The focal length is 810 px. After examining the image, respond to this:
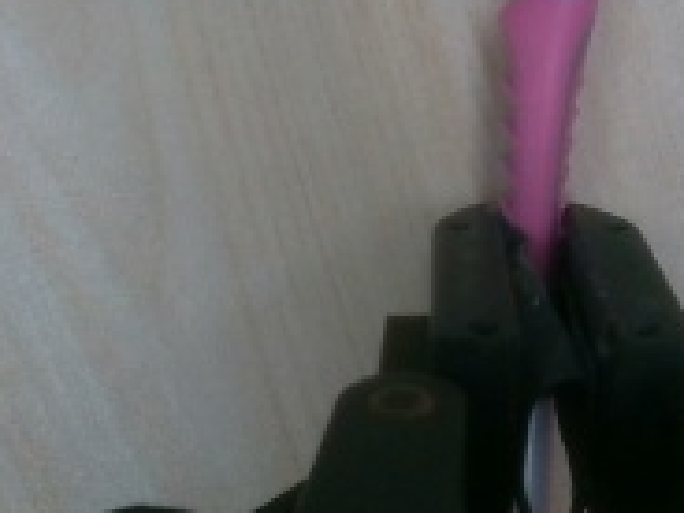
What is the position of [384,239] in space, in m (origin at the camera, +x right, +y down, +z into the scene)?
(0.007, -0.003, 0.129)

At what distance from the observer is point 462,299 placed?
0.265ft

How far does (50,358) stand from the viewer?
0.14 meters

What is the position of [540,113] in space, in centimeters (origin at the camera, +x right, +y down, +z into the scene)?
(2.4, -1.7, 9.4)

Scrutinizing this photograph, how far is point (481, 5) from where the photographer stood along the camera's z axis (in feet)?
0.39

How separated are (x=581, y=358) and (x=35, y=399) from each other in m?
0.10

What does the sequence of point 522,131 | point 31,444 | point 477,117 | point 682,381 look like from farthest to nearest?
point 31,444 > point 477,117 > point 522,131 > point 682,381

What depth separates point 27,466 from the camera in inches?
5.65

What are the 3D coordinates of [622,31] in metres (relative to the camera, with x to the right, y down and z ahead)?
(0.043, -0.034, 0.117)

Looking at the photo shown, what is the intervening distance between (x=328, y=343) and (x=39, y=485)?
55 millimetres

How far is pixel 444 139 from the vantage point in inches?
4.89

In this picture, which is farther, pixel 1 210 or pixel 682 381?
pixel 1 210

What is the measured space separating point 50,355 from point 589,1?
10.0 cm

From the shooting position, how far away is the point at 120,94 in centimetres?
12.7

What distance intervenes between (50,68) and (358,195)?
5.0cm

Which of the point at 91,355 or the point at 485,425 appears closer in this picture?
the point at 485,425

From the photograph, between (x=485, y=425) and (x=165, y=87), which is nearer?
(x=485, y=425)

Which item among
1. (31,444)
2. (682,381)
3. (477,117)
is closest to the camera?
(682,381)

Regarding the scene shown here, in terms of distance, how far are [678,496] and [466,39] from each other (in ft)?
0.24

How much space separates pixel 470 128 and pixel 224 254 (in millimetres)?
43

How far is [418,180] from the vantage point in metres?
0.13

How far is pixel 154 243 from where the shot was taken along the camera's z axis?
0.13m

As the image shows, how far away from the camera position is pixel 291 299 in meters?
0.13
